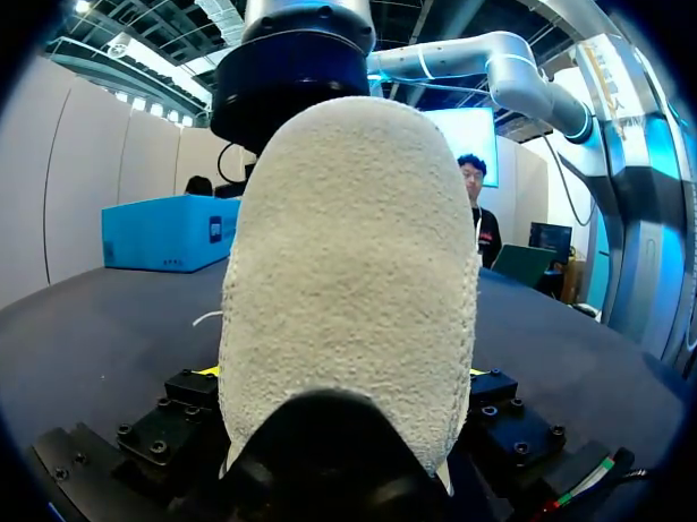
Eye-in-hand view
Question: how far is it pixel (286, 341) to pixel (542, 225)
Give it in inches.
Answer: 110.9in

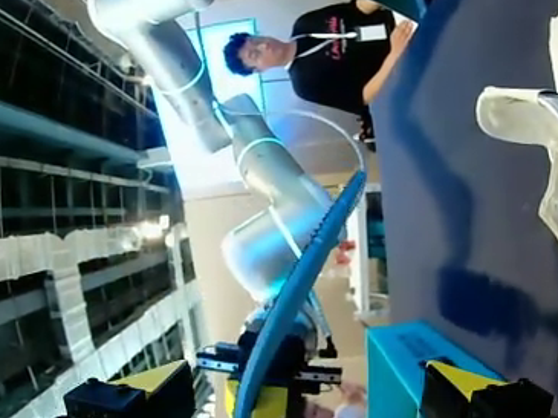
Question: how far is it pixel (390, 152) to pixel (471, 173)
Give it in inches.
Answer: 17.3in

